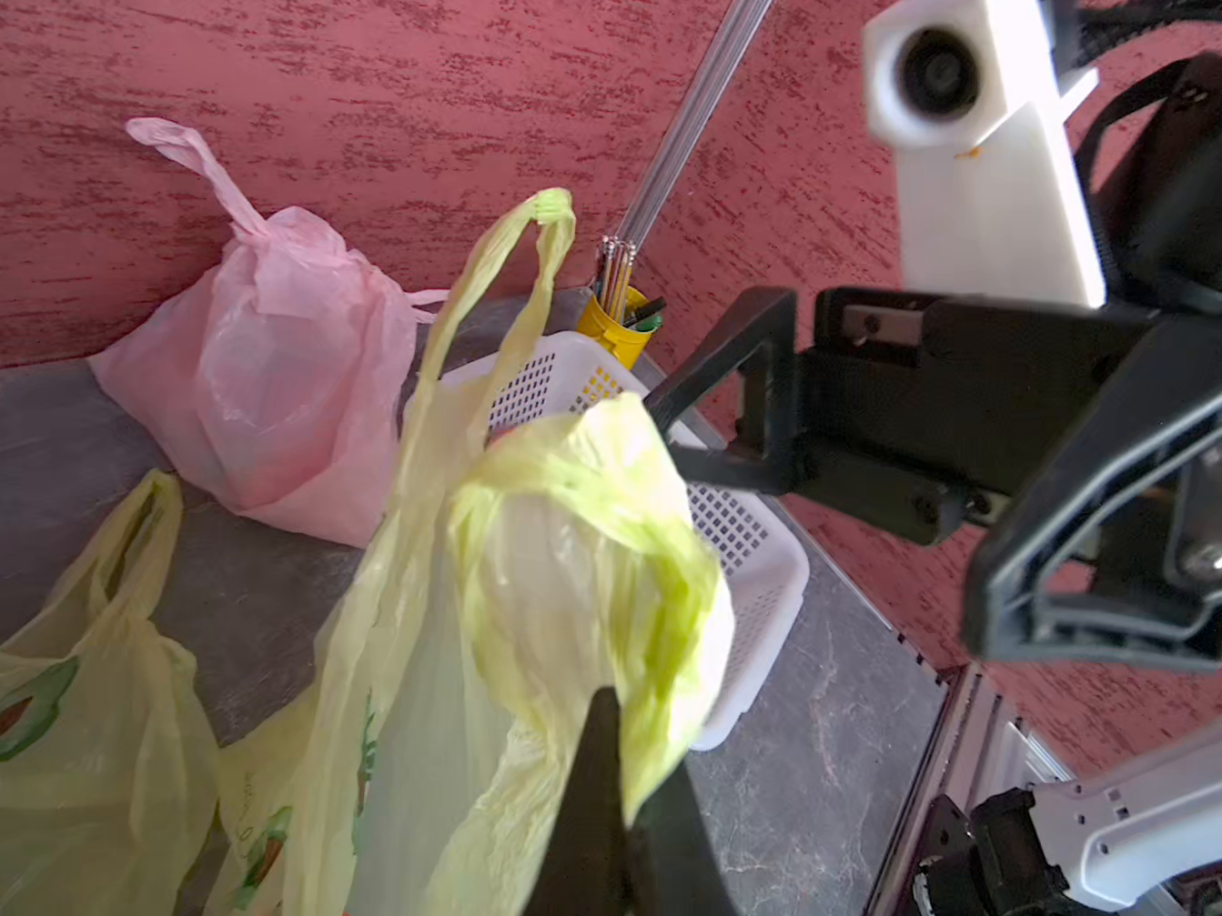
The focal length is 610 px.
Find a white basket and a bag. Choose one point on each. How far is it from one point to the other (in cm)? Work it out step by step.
White basket: at (570, 377), depth ≈ 69.4 cm
Bag: at (260, 374), depth ≈ 44.5 cm
Difference in the image plane ≈ 20.2 cm
Depth difference = 69.4 − 44.5 = 24.9 cm
Straight-line distance = √(difference in the image plane² + depth difference²) = √(20.2² + 24.9²) = 32.1 cm
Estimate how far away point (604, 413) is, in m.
0.115
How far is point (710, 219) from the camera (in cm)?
91.3
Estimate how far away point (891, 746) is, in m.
0.638
